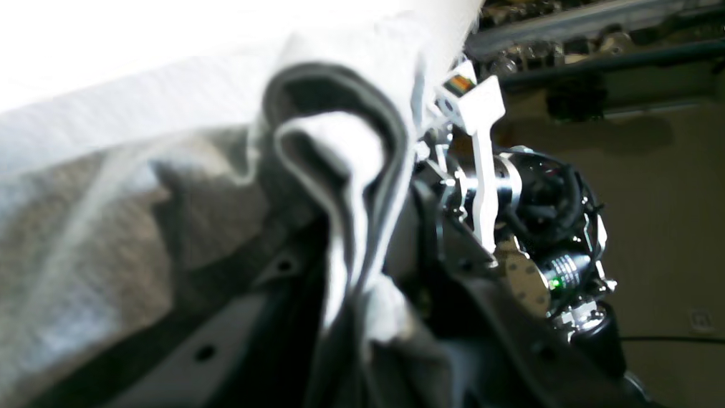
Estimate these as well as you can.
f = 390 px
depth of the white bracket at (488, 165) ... 25 cm
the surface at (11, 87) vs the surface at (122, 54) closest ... The surface at (11, 87)
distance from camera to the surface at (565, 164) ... 30 cm
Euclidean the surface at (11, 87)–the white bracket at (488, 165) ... 23 cm
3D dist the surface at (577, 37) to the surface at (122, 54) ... 102 cm
